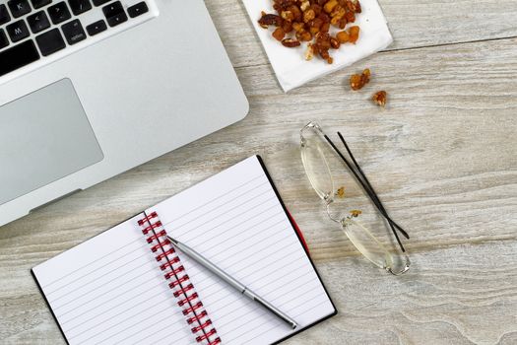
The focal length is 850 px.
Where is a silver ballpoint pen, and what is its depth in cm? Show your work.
Location: (231, 281)
Opposite edges: (167, 237), (296, 326)
Span in the image = √((296 − 167)² + (326 − 237)²) = 157 px
Actual span ≈ 12.6 cm
Distance = focal length × actual span / span in the image = 850 × 12.6 / 157 = 68.2 cm
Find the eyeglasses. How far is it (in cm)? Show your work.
Location: (340, 203)
Opposite edges: (302, 128), (399, 274)
Span in the image = √((399 − 302)² + (274 − 128)²) = 175 px
Actual span ≈ 14.4 cm
Distance = focal length × actual span / span in the image = 850 × 14.4 / 175 = 69.9 cm
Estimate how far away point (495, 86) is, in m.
0.701
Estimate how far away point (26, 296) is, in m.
0.694
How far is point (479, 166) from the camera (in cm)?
70.1
